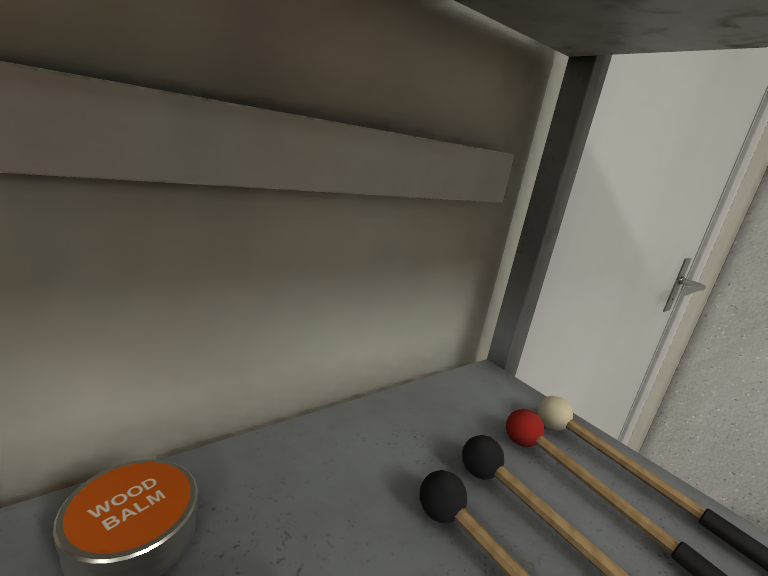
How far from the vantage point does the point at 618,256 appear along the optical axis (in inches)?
31.66

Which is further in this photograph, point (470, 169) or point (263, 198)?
point (470, 169)

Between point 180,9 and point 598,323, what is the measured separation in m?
0.87

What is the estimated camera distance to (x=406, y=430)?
0.38m

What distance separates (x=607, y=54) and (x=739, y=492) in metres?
1.51

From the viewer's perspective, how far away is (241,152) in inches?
10.38

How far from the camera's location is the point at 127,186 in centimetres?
26.3

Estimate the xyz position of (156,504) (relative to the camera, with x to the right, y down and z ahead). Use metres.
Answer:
(-0.131, 0.125, 0.240)

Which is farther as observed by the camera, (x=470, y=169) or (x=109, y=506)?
(x=470, y=169)

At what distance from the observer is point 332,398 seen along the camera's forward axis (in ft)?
1.46

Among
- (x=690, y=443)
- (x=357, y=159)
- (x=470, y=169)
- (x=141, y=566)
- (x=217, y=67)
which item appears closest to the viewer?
(x=141, y=566)

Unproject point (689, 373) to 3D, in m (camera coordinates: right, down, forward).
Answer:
(0.993, 0.278, 1.348)

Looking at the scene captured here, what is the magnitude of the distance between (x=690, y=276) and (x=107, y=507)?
1.34 meters

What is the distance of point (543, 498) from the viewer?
1.072ft

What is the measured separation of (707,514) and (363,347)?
31.7 centimetres

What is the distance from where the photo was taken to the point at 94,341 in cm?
28.4

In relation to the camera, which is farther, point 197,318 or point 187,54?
point 197,318

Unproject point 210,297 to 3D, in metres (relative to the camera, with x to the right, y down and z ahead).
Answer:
(-0.135, 0.007, 0.322)

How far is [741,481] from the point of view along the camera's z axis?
4.155ft

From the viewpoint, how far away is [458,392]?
0.45 metres

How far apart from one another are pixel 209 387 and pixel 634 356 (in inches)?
43.77

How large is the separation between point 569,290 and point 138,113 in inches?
27.14

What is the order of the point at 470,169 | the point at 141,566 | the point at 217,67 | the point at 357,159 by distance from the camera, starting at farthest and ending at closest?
the point at 470,169 → the point at 357,159 → the point at 217,67 → the point at 141,566
